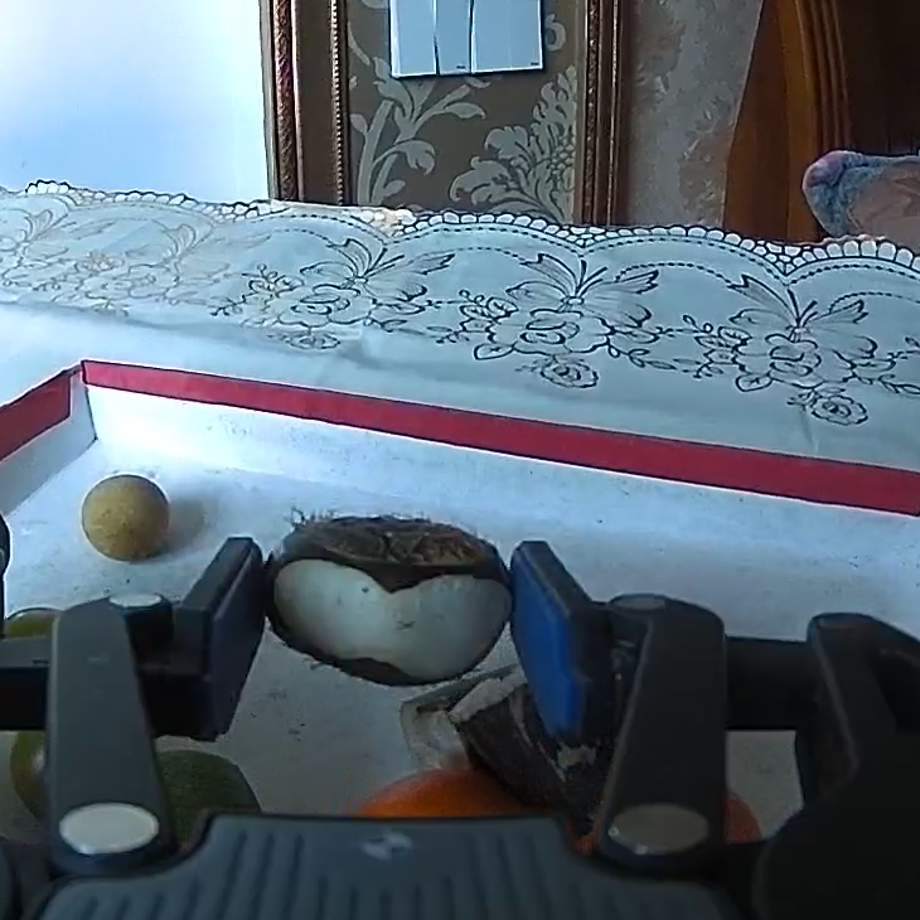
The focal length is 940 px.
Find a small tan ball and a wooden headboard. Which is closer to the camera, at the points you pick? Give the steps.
Small tan ball: pixel (129, 508), depth ≈ 28.2 cm
Wooden headboard: pixel (919, 18), depth ≈ 113.5 cm
Depths: 28.2 < 113.5
Closer to the camera: small tan ball
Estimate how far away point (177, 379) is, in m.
0.339
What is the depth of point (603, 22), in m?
0.990
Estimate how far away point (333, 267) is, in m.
0.543
